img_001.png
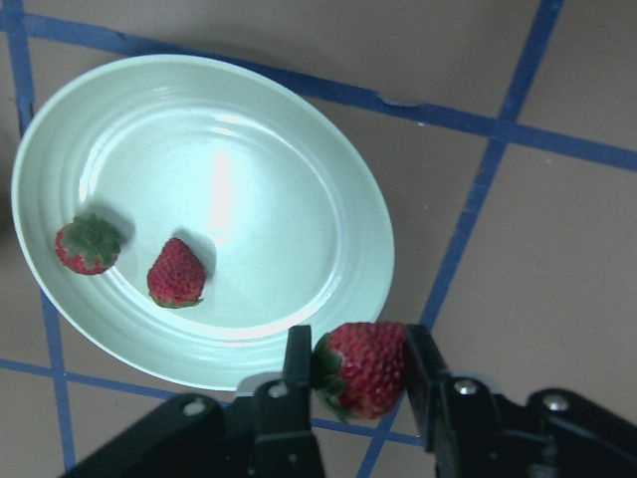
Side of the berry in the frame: left.
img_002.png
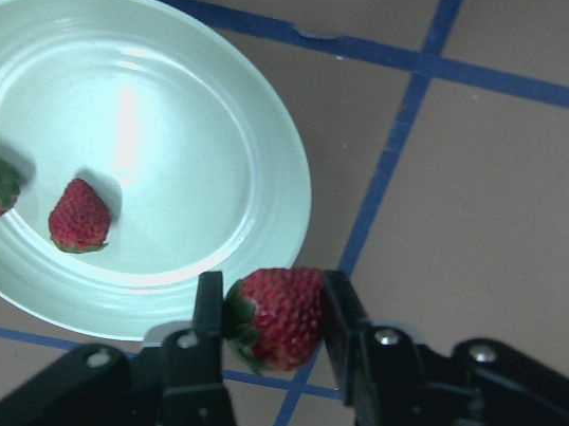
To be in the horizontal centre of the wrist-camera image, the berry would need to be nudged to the right.
